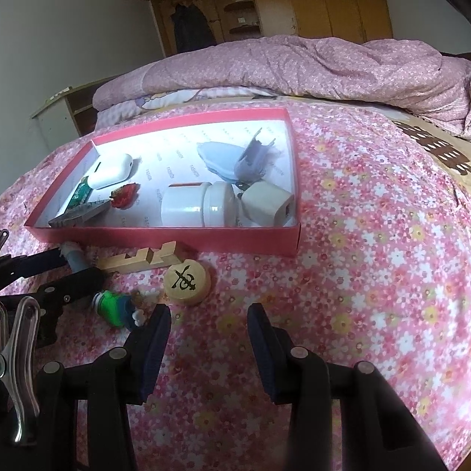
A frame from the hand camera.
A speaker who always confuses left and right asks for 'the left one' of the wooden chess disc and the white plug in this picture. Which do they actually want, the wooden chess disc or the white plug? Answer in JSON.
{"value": "the white plug"}
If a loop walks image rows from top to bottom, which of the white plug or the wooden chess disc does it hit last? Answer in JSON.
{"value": "the wooden chess disc"}
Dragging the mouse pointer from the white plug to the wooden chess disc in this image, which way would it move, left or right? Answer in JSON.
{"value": "left"}
